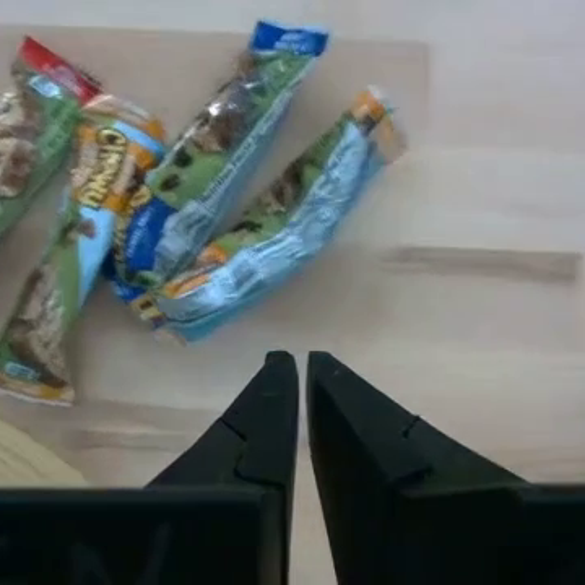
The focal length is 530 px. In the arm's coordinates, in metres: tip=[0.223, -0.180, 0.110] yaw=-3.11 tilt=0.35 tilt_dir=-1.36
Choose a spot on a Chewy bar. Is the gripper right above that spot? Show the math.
Chewy bar: at (15, 148)
Where the gripper would land: (302, 327)
Gap right in the picture ≈ -0.115 m
Gap up in the picture ≈ 0.073 m
Picture right, in the arm's axes = (cos(yaw), sin(yaw)) = (cos(-3.11), sin(-3.11)) = (-1.000, -0.032)
Picture up, in the arm's axes = (-sin(yaw), cos(yaw)) = (0.032, -1.000)
Move = gap right × picture right + gap up × picture up = -0.115 × (-1.000, -0.032) + 0.073 × (0.032, -1.000) = (0.117, -0.069) m
Goal = tip + move = (0.223, -0.180) + (0.117, -0.069) = (0.340, -0.249) m
Length of the move = √(0.117² + (-0.069)²) = 0.136 m
Lined up (within 0.02 m)? 0.136 ≥ 0.02, so no
